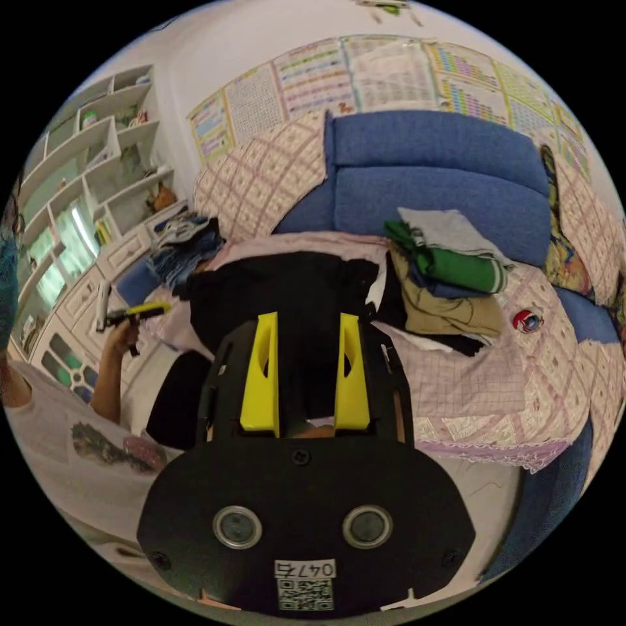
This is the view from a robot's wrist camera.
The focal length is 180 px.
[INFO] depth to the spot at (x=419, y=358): 442 mm
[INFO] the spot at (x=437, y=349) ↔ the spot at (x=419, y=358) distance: 64 mm
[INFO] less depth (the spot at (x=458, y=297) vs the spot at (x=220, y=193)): the spot at (x=458, y=297)
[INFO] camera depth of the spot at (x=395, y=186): 689 mm
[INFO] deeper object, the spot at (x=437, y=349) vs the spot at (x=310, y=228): the spot at (x=310, y=228)
